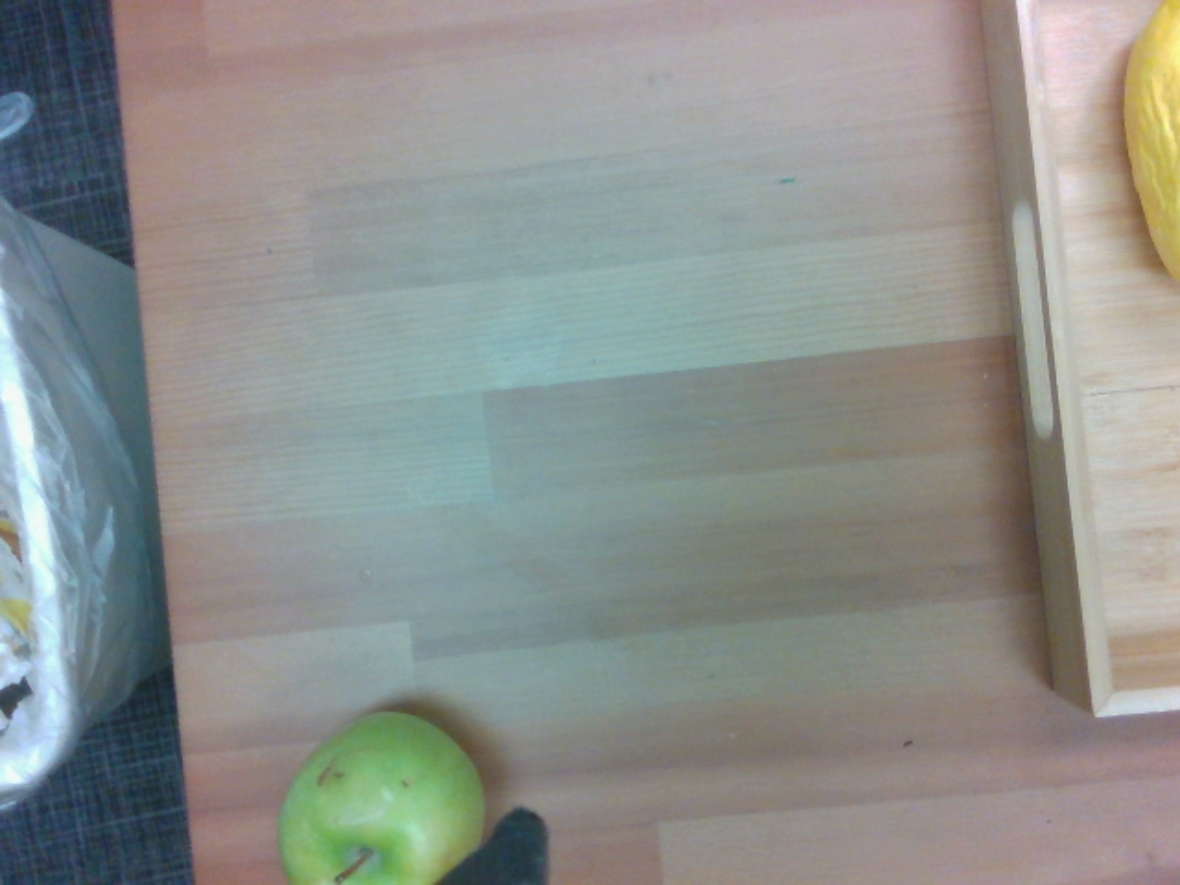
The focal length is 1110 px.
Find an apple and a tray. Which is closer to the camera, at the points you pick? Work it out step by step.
Apple: pixel (382, 806), depth ≈ 38.1 cm
Tray: pixel (1035, 351), depth ≈ 42.0 cm
Depths: 38.1 < 42.0
Closer to the camera: apple
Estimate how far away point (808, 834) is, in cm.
43.0
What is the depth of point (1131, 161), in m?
0.419
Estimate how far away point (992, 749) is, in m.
0.429
